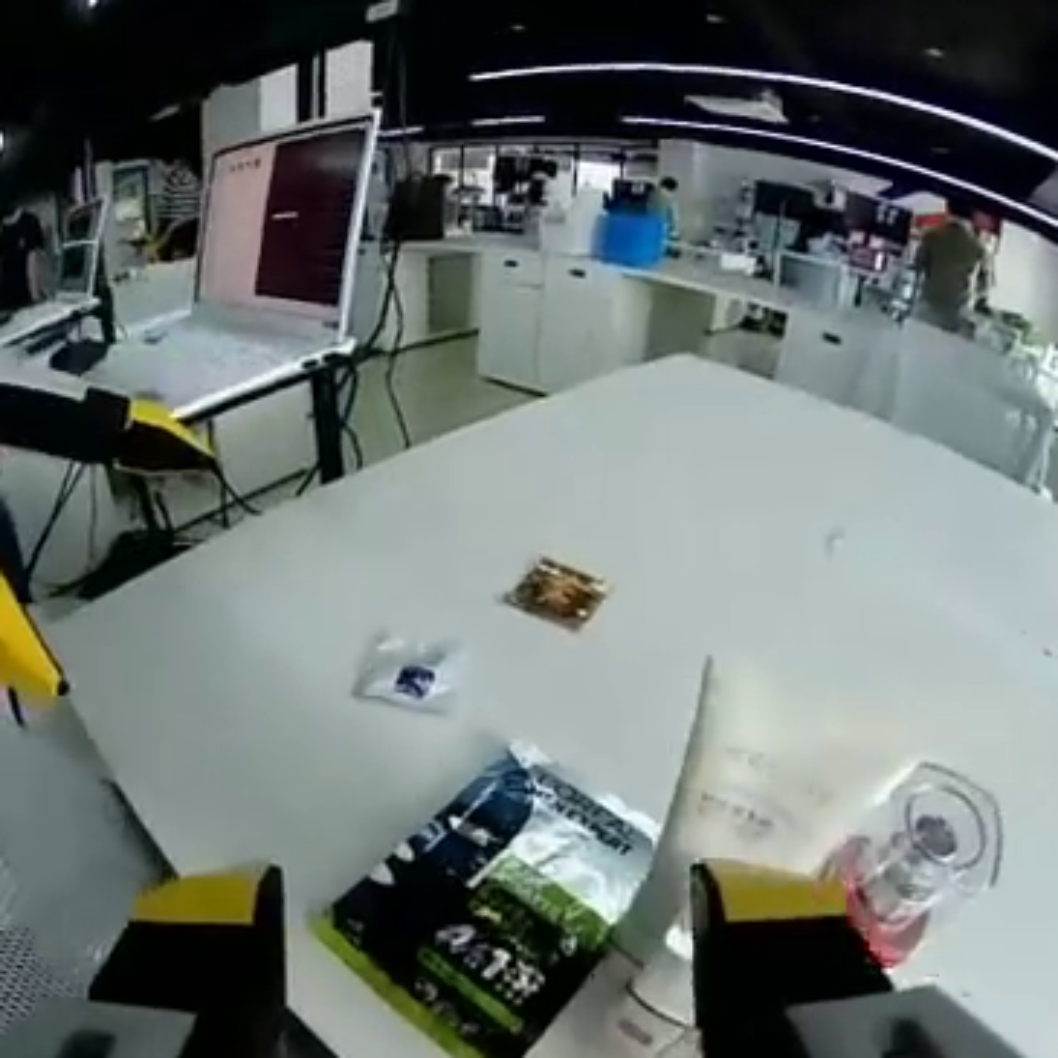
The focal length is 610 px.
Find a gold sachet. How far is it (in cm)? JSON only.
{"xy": [557, 592], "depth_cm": 46.3}
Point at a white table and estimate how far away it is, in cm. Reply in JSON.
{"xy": [847, 517], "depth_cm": 59.0}
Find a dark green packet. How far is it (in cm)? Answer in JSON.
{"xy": [494, 908], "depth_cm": 25.8}
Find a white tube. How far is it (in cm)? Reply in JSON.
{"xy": [731, 807], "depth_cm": 14.7}
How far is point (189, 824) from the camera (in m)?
0.29
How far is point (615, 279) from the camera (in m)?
2.35
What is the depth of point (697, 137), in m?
3.98
